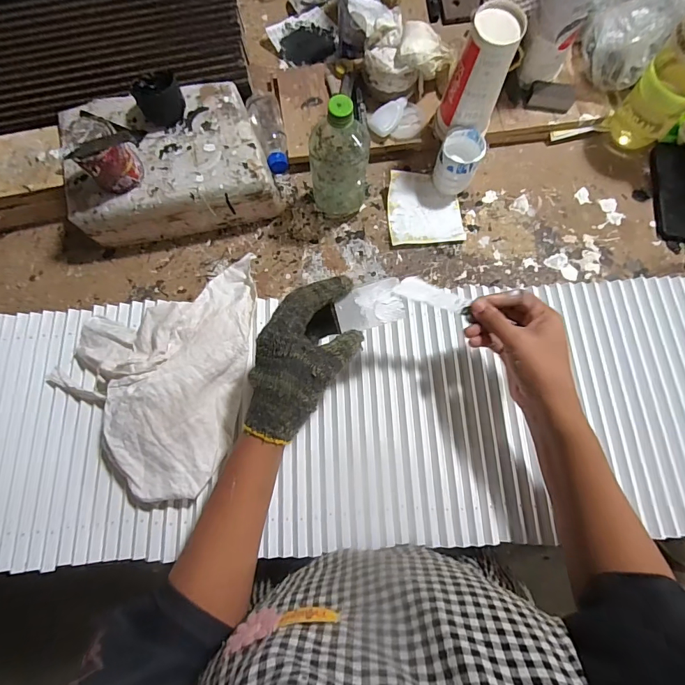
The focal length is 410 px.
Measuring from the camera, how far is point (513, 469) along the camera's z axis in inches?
17.55

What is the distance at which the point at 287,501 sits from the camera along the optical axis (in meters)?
0.44

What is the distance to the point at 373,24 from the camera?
57.6cm

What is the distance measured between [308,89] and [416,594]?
0.69 meters

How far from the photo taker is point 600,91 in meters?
0.65

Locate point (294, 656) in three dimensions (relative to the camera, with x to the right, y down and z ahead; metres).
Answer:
(-0.027, 0.174, 0.225)

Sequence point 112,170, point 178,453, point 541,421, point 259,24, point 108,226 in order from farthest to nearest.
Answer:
point 259,24 → point 108,226 → point 112,170 → point 178,453 → point 541,421

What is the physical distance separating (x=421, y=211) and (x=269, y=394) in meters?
0.43

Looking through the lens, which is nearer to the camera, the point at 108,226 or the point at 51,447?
the point at 51,447

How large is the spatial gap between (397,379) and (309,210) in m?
0.33

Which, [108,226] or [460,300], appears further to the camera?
[108,226]

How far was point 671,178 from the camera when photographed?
637 millimetres

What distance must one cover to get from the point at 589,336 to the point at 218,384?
17.30 inches

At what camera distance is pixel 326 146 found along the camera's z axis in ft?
1.65

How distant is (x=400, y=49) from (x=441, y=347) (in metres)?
0.43

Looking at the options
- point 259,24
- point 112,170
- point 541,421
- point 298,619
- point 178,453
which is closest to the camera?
point 298,619

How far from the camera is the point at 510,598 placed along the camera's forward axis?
0.920 feet

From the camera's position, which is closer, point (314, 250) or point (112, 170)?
point (112, 170)

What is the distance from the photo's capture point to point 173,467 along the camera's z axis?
0.42 m

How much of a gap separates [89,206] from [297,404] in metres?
0.41

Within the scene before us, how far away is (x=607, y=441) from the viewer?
451 millimetres

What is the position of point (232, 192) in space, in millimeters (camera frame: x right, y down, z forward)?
(-150, -206, 556)

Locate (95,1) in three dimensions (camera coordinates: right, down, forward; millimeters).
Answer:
(-372, -513, 611)
